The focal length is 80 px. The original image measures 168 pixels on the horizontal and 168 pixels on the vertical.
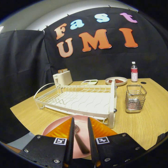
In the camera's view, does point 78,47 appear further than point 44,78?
No

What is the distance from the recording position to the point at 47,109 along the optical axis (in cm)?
37.3

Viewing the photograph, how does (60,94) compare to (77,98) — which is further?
(60,94)

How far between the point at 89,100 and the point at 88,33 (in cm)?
87.2

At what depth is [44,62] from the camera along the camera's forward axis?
104.1cm

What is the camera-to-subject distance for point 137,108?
0.732 ft

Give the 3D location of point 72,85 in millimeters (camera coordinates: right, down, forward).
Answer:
(-79, 13, 496)

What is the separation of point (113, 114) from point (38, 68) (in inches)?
45.43

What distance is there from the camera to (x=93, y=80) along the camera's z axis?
2.555ft

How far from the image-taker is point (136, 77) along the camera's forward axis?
0.526 m

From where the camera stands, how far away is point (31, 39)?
2.605 feet

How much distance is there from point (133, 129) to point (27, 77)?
1.175m

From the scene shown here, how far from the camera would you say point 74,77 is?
3.417ft

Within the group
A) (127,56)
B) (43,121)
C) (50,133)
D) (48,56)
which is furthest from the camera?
(48,56)

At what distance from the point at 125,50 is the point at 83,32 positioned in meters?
0.555

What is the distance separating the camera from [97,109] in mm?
310

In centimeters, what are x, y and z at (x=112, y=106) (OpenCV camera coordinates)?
(6.9, 6.1, 16.5)

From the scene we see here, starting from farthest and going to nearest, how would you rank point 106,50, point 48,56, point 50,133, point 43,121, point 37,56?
point 48,56 → point 37,56 → point 106,50 → point 43,121 → point 50,133

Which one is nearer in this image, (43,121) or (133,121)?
(133,121)

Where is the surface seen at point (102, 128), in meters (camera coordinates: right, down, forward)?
(0.029, 0.076, 0.093)

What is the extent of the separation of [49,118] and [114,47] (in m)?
0.889

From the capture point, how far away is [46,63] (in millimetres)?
1062

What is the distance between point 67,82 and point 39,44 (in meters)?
0.925
